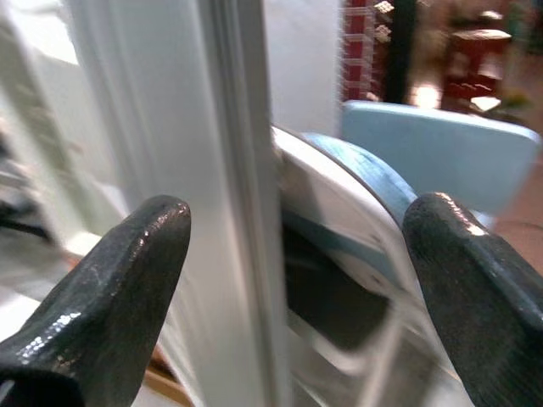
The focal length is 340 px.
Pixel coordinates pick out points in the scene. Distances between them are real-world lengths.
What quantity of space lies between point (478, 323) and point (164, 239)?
0.070 m

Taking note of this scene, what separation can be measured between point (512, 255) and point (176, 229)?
7.7 cm

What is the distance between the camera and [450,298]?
0.077 meters

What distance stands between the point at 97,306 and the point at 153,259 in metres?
0.019

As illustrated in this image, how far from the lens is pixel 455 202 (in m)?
0.092

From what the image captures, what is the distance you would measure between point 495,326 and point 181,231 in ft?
0.245

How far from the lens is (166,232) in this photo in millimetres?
83

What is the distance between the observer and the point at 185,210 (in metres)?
0.098

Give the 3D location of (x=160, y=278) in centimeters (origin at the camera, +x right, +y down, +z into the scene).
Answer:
(-2.6, 1.9, 8.0)

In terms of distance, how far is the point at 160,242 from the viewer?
0.079 meters

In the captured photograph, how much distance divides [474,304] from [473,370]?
0.014 metres

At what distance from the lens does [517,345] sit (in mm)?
59

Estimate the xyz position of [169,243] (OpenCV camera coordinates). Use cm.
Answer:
(-2.6, 1.1, 8.5)

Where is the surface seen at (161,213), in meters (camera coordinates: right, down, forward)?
(-0.027, 0.003, 0.084)

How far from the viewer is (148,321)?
0.240ft

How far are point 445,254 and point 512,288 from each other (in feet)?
0.062

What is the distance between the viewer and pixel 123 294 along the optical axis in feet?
0.204

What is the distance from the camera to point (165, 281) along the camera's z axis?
83mm
